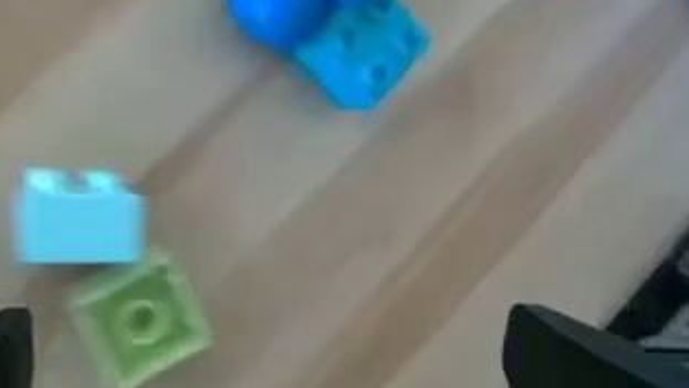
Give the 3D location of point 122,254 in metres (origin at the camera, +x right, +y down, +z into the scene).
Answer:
(-0.062, 0.017, 0.192)

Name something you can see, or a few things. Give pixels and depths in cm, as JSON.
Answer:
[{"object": "light green brick", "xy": [140, 320], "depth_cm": 20.8}, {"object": "pale blue brick", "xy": [80, 219], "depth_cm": 18.7}]

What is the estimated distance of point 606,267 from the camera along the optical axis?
32.7 cm

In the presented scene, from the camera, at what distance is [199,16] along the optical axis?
0.749ft

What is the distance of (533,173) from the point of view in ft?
0.989

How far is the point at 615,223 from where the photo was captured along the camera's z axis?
0.326 metres

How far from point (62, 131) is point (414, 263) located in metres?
0.139

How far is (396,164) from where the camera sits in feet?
0.888

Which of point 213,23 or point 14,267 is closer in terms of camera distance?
point 14,267

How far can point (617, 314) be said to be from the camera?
1.091 ft

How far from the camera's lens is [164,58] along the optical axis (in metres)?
0.224

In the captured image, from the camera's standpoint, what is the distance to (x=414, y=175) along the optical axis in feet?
0.902

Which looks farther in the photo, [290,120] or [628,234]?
[628,234]

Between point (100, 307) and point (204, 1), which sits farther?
point (204, 1)

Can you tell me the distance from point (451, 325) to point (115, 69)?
0.163 meters

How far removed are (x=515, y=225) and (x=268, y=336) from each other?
0.364ft

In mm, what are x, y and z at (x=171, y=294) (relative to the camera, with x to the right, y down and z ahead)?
(-53, 30, 211)

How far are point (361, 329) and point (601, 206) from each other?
11.9 centimetres
